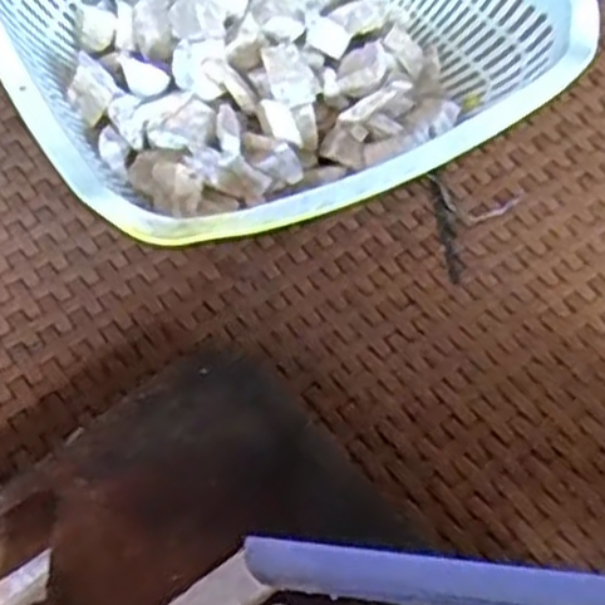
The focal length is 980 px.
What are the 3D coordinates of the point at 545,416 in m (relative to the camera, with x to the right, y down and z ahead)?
(0.118, 0.055, 0.485)

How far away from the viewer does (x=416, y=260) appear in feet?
1.750

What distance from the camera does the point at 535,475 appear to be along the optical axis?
0.470 m

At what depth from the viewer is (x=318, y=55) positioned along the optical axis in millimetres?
555

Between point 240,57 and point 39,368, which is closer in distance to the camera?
point 39,368

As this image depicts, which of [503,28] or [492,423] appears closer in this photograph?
[492,423]

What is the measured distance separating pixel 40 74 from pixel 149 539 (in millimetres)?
271

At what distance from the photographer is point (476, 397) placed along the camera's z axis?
0.488 metres

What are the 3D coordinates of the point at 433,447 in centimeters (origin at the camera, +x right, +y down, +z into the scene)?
(6.3, 7.0, 47.5)

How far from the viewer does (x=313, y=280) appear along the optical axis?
1.723 feet

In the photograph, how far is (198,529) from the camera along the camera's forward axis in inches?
16.42

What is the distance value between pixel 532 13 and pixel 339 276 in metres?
0.175

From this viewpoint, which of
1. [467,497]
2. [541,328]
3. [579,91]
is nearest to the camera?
[467,497]

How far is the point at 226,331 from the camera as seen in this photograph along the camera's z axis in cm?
50.6

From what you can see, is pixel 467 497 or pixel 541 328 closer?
pixel 467 497

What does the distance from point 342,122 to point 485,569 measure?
0.916 ft

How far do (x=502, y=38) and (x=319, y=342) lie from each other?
20.2 cm

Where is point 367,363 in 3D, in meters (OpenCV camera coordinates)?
(0.032, 0.031, 0.499)

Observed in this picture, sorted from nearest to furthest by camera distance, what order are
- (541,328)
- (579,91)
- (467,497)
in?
1. (467,497)
2. (541,328)
3. (579,91)

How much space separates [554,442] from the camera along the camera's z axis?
478mm

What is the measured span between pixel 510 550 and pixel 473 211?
19.2 cm

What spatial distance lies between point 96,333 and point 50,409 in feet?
0.157

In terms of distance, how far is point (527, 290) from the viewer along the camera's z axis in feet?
1.718
